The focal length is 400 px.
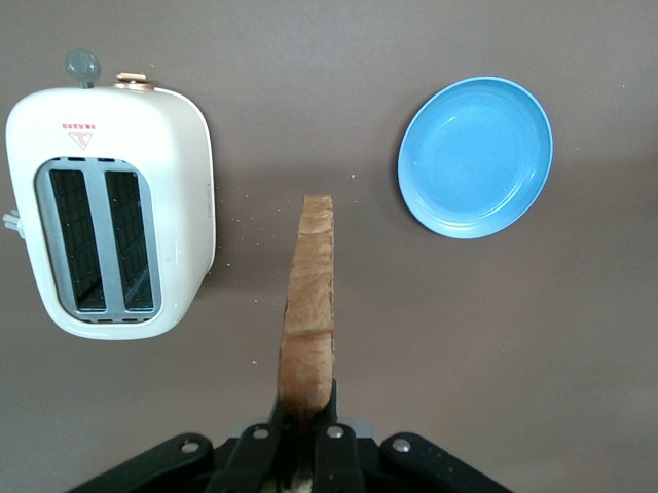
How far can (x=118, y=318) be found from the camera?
36.2cm

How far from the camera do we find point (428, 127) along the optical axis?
0.485 meters

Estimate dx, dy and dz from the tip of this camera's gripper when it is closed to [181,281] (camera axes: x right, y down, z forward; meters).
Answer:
(-0.126, -0.034, 0.196)

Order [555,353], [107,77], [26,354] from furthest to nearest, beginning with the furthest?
1. [555,353]
2. [26,354]
3. [107,77]

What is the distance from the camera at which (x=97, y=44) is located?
0.422 meters

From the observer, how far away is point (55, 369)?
21.72 inches

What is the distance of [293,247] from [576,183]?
39.8cm

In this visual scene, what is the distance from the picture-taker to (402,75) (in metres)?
0.470

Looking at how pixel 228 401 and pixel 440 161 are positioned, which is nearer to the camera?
pixel 440 161

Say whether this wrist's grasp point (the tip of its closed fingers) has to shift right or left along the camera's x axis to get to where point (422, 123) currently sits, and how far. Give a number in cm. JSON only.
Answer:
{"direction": "right", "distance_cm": 11.8}

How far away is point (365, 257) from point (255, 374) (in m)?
0.243

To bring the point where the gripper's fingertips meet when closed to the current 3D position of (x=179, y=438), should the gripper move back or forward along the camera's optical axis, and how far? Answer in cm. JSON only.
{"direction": "back", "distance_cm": 5.3}

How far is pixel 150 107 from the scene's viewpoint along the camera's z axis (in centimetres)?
31.5

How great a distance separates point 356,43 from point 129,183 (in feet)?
0.952

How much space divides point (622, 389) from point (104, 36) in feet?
3.054

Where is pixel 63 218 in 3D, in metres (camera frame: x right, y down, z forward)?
(-0.229, -0.028, 0.336)

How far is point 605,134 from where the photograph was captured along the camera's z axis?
1.724 ft

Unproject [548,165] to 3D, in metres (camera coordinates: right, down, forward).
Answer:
(0.274, -0.108, 0.501)

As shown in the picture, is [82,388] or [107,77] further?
[82,388]

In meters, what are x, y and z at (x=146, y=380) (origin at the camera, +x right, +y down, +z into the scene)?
(-0.271, 0.189, 0.576)

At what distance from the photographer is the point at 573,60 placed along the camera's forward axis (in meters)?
0.487

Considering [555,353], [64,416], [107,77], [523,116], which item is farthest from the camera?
[555,353]

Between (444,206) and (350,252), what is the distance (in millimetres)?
139

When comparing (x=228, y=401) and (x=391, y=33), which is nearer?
(x=391, y=33)

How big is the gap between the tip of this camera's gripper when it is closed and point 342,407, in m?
0.509

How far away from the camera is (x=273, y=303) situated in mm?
556

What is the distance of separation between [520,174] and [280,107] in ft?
1.050
